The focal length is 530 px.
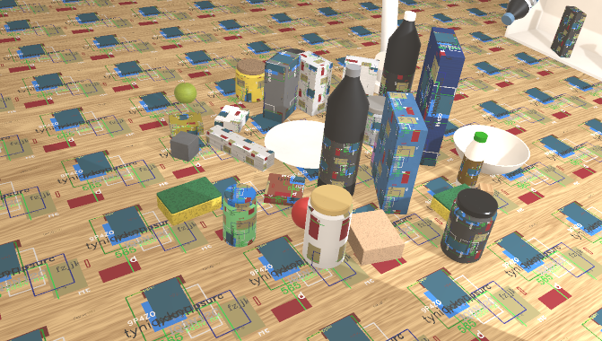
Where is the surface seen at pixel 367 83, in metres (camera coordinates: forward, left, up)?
(1.458, -0.185, 0.241)

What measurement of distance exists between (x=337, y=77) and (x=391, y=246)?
0.825 m

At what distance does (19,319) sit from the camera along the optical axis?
0.878 m

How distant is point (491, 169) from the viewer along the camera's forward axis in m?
1.269

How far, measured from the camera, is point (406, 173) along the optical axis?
110.5 cm

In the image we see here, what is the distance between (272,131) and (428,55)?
443 mm

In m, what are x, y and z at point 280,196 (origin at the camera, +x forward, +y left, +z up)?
(1.153, 0.045, -0.058)

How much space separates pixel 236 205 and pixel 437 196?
46.8cm

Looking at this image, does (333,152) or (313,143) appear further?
(313,143)

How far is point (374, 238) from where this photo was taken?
1.041 metres

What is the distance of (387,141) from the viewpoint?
1.142 meters

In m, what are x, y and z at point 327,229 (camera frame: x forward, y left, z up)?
(0.954, -0.047, -0.107)

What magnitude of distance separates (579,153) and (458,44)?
20.95 inches

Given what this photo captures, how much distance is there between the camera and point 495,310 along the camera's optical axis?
0.967m

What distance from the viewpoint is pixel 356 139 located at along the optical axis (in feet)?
3.620

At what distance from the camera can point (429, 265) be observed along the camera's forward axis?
1.050m

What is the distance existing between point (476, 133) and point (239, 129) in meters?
0.600

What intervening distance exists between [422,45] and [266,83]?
0.863m

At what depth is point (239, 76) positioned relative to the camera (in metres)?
1.490
